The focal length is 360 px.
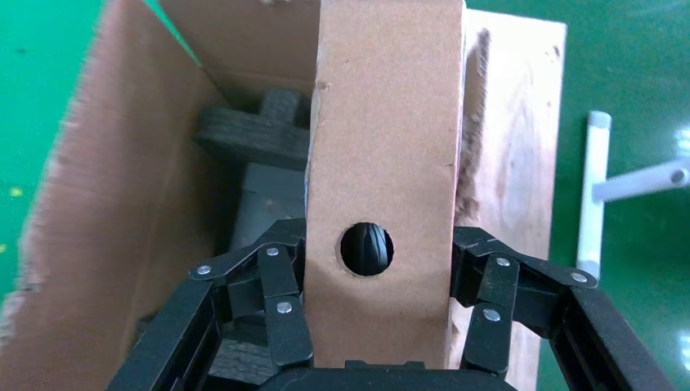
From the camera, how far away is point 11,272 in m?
0.474

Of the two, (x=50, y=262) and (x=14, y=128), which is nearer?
(x=50, y=262)

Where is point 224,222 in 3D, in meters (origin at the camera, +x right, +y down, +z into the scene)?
(-0.179, 0.041, 0.530)

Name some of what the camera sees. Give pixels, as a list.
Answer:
- box [382,138]

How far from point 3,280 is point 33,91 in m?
0.261

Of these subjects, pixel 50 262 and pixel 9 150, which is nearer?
pixel 50 262

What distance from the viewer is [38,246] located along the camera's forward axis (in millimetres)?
259

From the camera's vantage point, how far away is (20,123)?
0.492 metres

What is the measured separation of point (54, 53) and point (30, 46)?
3.3cm

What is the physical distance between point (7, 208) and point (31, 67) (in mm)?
198

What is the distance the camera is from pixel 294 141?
15.76 inches

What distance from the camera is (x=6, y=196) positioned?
1.585 feet

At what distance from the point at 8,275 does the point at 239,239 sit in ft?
1.015

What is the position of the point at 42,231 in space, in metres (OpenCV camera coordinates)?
(-0.222, 0.026, 0.259)

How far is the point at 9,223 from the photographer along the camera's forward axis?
1.576ft

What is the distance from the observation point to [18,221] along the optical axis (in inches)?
18.99

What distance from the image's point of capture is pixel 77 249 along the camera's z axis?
0.290m
